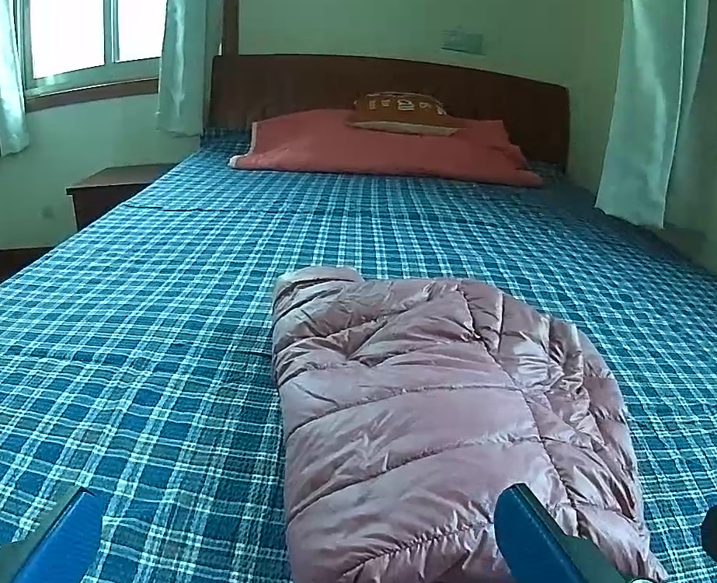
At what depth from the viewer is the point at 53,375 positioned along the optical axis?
433 mm

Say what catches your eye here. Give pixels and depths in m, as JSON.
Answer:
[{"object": "bed", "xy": [113, 354], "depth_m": 0.483}]

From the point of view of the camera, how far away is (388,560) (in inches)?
8.40

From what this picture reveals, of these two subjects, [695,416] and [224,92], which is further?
[224,92]

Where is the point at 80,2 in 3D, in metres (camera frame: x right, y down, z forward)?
(-1.309, -1.533, 1.821)

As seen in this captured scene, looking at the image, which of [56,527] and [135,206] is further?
[135,206]

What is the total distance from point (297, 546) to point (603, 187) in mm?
1107

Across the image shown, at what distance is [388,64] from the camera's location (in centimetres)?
184.7

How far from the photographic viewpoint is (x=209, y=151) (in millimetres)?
1712

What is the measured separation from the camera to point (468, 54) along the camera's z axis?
1.900 m

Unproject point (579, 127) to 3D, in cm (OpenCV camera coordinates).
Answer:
(97.0, -73.9, 187.6)

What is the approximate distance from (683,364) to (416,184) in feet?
3.178

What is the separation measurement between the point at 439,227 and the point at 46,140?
1.996 m

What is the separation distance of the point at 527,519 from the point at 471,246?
33.35 inches

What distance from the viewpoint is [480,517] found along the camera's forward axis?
0.744 ft

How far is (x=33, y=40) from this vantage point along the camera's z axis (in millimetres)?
1867

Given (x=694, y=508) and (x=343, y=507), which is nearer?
(x=343, y=507)

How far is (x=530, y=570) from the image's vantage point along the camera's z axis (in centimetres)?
8.9
